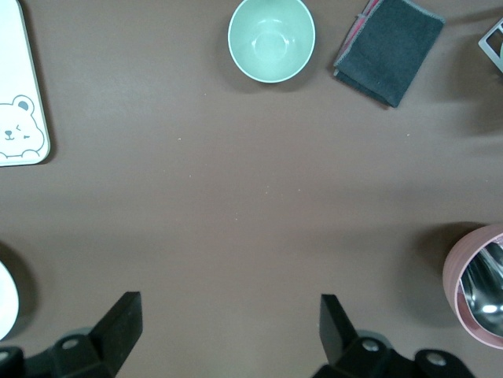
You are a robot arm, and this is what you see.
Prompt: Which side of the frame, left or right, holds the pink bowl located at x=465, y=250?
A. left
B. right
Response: B

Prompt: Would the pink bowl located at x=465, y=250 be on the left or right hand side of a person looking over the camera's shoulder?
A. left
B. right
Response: B

